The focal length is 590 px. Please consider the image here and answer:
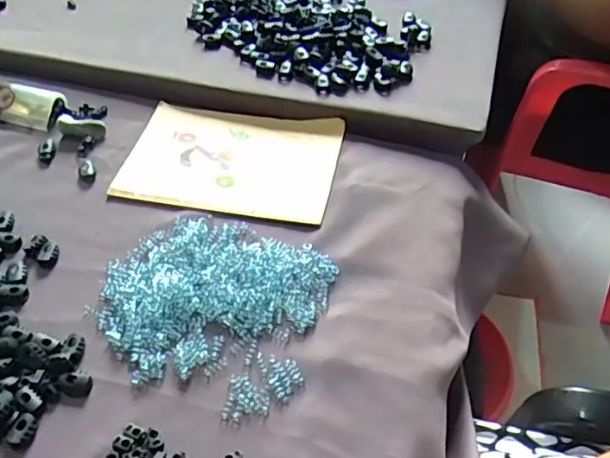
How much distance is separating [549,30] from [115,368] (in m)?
0.746

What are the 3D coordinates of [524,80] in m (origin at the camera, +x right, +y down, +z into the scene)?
(0.351, -0.238, 0.945)

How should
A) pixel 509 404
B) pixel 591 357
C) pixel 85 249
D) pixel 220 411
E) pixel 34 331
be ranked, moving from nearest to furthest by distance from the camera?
pixel 220 411 → pixel 34 331 → pixel 85 249 → pixel 509 404 → pixel 591 357

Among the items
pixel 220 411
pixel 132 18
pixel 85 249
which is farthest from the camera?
pixel 132 18

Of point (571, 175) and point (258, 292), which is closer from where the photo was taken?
point (258, 292)

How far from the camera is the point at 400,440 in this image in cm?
40.2

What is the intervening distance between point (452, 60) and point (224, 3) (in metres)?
0.296

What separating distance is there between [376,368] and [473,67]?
0.405 m

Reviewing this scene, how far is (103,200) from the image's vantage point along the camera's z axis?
56.9 centimetres

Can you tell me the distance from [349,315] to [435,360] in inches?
2.93

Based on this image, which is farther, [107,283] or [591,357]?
[591,357]

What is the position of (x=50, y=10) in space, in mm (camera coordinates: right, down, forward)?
(-336, -288, 778)

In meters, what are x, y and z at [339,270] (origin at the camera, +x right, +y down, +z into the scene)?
(0.030, 0.035, 0.499)

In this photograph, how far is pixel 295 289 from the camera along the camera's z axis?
48.6 centimetres

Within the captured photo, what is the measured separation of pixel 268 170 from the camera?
592mm

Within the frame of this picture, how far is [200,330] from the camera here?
459 mm

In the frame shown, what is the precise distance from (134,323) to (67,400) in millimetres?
72

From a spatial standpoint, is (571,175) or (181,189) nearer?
(181,189)

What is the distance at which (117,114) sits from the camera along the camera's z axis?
0.663 meters

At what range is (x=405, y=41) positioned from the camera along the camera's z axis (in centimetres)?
69.7

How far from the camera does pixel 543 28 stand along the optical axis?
2.777 ft

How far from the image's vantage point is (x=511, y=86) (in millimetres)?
960

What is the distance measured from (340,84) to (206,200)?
0.203m
